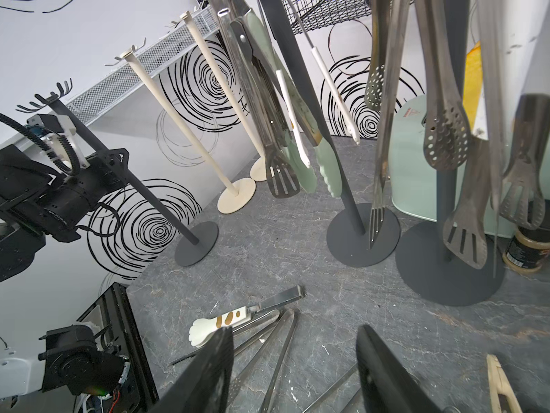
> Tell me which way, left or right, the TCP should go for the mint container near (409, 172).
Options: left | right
right
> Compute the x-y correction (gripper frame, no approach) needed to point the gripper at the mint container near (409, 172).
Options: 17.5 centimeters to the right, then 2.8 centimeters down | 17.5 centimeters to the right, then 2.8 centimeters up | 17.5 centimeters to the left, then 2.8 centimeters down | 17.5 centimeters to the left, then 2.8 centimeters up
17.5 centimeters to the right, then 2.8 centimeters down
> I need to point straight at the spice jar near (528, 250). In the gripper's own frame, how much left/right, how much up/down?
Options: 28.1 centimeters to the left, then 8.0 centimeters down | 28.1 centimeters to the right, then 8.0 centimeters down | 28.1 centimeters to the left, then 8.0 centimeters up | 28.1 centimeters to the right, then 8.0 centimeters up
28.1 centimeters to the right, then 8.0 centimeters down
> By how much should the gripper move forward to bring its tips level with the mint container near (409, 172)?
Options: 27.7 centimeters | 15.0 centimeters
27.7 centimeters
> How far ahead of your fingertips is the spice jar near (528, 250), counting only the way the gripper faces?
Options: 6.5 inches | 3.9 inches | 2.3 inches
6.5 inches
